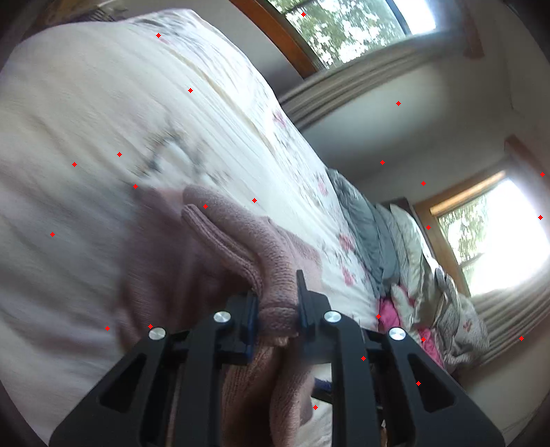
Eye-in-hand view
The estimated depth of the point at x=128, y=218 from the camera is eighteen centimetres.
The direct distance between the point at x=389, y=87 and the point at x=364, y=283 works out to one hundred fifty-eight centimetres.
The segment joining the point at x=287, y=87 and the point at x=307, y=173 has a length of one hundred two centimetres.
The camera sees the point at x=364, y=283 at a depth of eighty-eight centimetres.
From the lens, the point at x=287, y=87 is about one hundred fifty centimetres away.
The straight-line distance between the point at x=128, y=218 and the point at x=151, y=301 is eight centimetres.
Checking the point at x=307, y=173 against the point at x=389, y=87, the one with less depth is the point at x=307, y=173.
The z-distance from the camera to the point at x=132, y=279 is sixteen centimetres.
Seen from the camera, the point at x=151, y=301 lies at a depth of sixteen centimetres.
